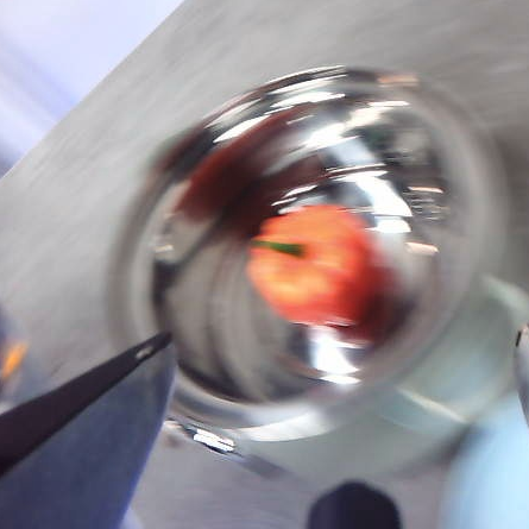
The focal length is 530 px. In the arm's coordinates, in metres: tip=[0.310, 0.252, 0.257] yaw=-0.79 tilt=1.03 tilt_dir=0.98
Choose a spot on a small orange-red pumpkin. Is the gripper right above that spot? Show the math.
Small orange-red pumpkin: pixel (314, 262)
Where the gripper would land: (464, 509)
Offset right in the image ≈ -0.061 m
Offset up in the image ≈ 0.118 m
Image right, in the arm's axes = (cos(yaw), sin(yaw)) = (cos(-0.79), sin(-0.79)) = (0.704, -0.710)
Image up, in the arm's axes = (-sin(yaw), cos(yaw)) = (0.710, 0.704)
Move = offset right * image right + offset up * image up = -0.061 * (0.704, -0.710) + 0.118 * (0.710, 0.704) = (0.041, 0.126) m
Target = tip + move = (0.310, 0.252) + (0.041, 0.126) = (0.351, 0.378) m
Length of the move = sqrt(0.041^2 + 0.126^2) = 0.133 m
Lined up (within 0.02 m)? 0.133 >= 0.02, so no
